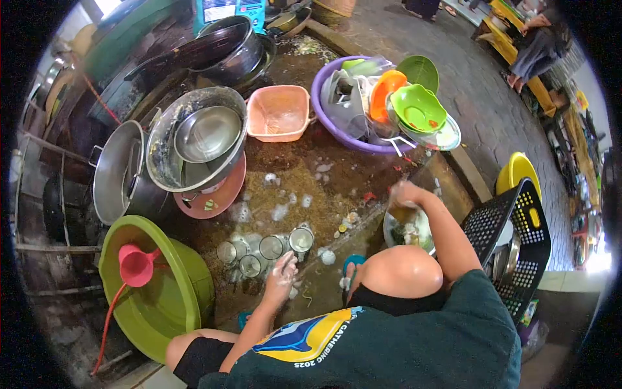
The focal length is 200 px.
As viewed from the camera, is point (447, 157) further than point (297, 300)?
Yes

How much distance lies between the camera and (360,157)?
28.66 inches

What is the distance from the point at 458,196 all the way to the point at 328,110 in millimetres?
633

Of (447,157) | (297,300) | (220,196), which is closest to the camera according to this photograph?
(297,300)

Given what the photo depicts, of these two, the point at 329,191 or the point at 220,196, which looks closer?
the point at 329,191

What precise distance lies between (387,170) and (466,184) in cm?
38.2

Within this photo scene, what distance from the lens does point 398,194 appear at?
18.14 inches

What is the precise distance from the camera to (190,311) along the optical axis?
364 millimetres

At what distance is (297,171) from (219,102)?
390mm

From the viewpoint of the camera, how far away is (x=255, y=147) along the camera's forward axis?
73.5cm

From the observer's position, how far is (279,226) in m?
0.69

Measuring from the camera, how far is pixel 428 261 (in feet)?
0.91

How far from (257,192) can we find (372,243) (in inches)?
17.63

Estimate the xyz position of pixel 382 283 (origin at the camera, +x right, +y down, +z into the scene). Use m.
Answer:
(0.109, 0.138, 0.281)

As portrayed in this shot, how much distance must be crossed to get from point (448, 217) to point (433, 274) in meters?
0.14

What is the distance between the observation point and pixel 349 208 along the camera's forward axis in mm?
698

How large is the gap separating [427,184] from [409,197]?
35.1 cm

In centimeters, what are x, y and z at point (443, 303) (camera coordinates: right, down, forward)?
(19.8, 16.4, 22.6)

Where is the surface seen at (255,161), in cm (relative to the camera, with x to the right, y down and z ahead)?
(-22.3, -13.4, 72.9)

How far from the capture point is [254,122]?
66.9 cm

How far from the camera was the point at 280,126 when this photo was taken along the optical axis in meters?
0.74

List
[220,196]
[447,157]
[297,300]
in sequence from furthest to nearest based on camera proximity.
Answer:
[220,196] > [447,157] > [297,300]
